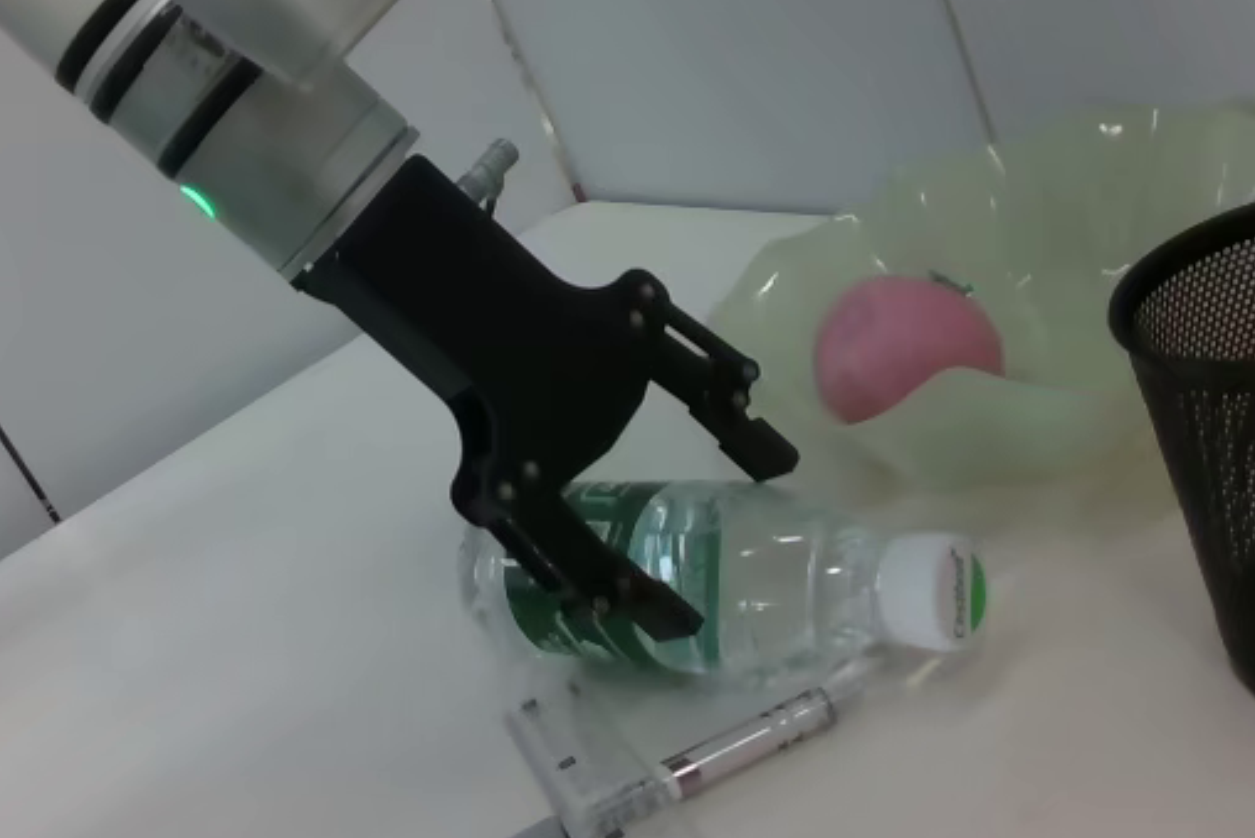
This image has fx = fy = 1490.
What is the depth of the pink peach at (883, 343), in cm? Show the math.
Actual size ≈ 6.1 cm
Opposite edges: (813, 368), (981, 310)
Size in pixels = √((981 - 813)² + (368 - 310)²) = 178 px
Depth = focal length · actual size / size in pixels = 1490 · 6.1 / 178 = 51.1 cm
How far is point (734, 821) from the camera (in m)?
0.418
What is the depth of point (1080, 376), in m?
0.543
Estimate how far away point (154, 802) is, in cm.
56.2
